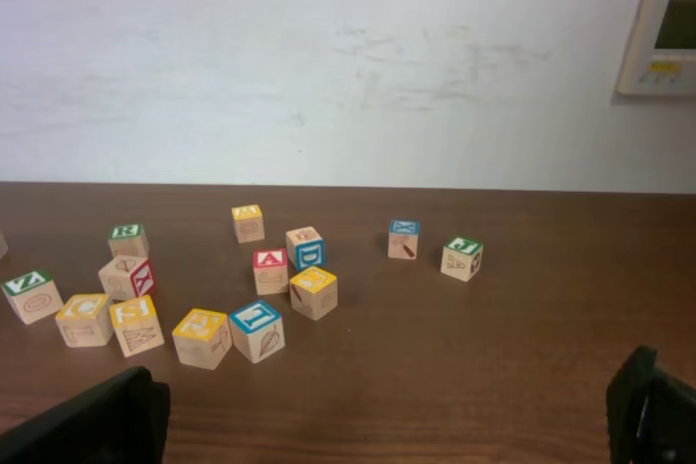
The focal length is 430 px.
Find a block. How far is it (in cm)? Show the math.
Position in the image: (201, 332)
Endpoints: (172, 332), (232, 344)
Size in the image = sqrt((232 - 172)^2 + (344 - 332)^2) = 61 px
True size ≈ 4.4 cm
Distance = focal length * true size / size in the image = 430 * 4.4 / 61 = 31.0 cm
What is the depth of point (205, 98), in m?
0.575
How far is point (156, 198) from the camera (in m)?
0.589
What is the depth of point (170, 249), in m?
0.474
